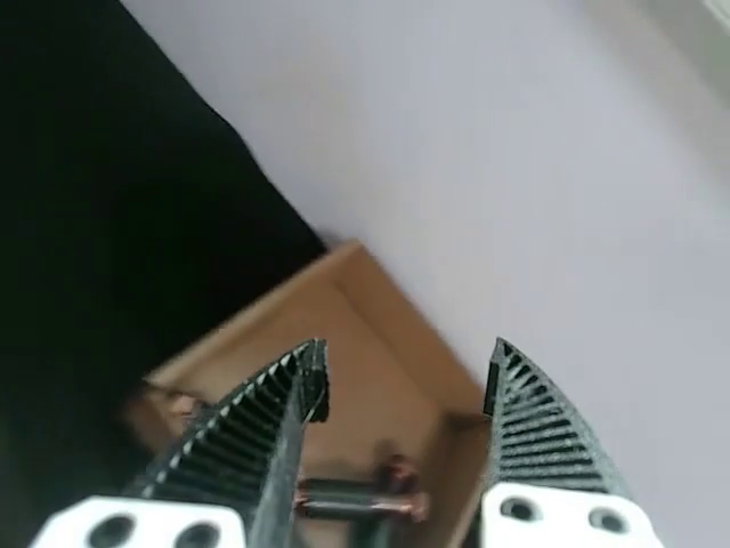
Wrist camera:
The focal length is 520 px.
Input: Pick the nearer of the spot at pixel <98, 22> and the spot at pixel <599, 321>. Answer in a sentence.
Output: Between the spot at pixel <98, 22> and the spot at pixel <599, 321>, the one more in the foreground is the spot at pixel <599, 321>.
Input: Would you say the spot at pixel <611, 230> or the spot at pixel <216, 459> is farther from the camera? Answer in a sentence.
Output: For the spot at pixel <611, 230> versus the spot at pixel <216, 459>, the deeper object is the spot at pixel <611, 230>.
Input: In three-dimensional space, how far apart are the spot at pixel <611, 230> and the spot at pixel <216, 459> in centimeters? A rough figure will do. Answer in a sentence.
Output: The distance of the spot at pixel <611, 230> from the spot at pixel <216, 459> is about 24 centimetres.
